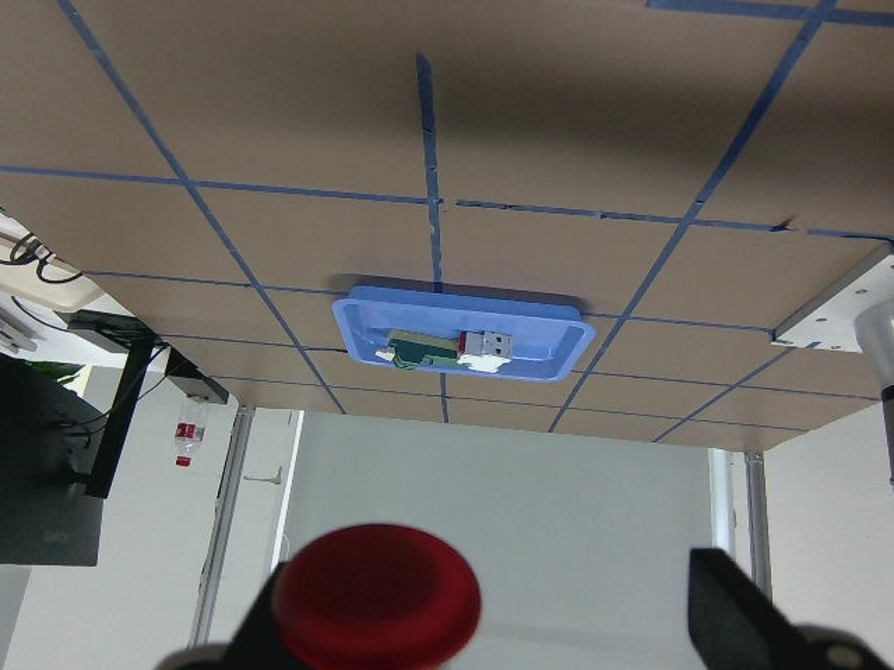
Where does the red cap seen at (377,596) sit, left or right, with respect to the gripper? Left for the red cap seen at (377,596).
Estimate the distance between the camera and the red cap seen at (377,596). I'd estimate 12.2 centimetres.
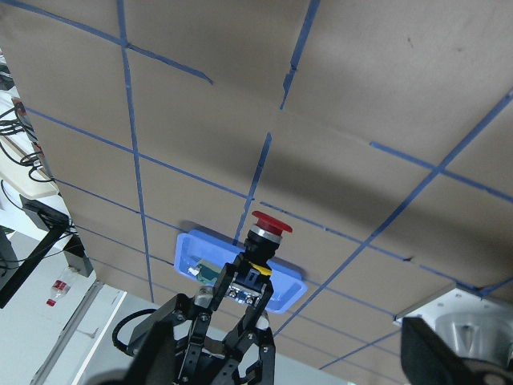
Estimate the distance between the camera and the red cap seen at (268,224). I'd estimate 34.8 centimetres.
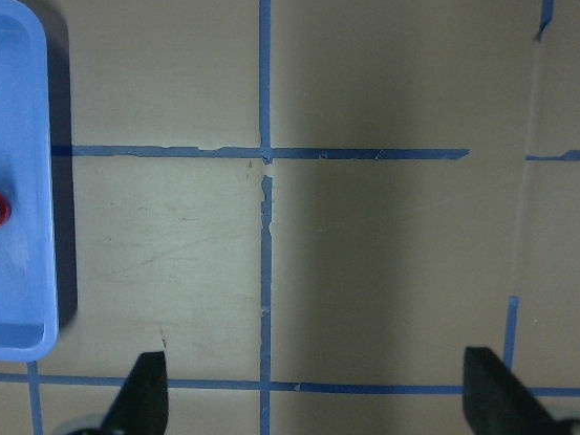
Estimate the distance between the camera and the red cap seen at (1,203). I'd estimate 46.0 centimetres.
